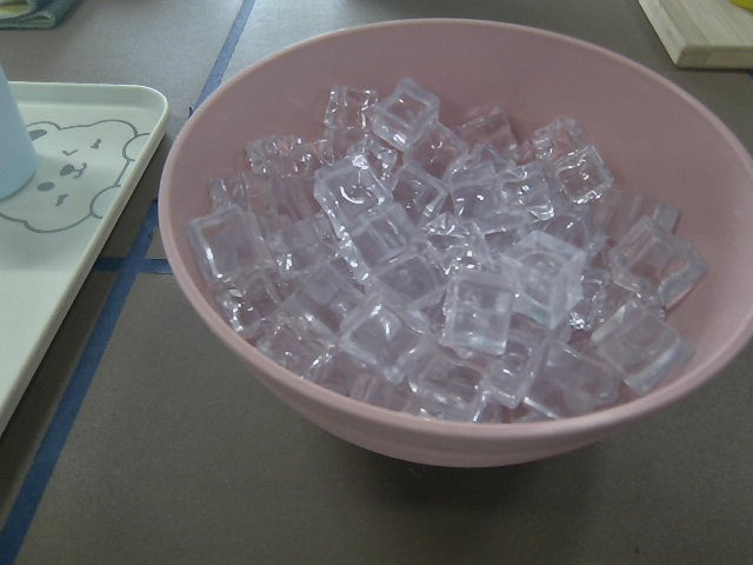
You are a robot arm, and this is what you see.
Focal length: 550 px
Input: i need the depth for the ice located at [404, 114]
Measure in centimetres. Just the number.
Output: 25.2
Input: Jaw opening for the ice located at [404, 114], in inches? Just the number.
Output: 1.2
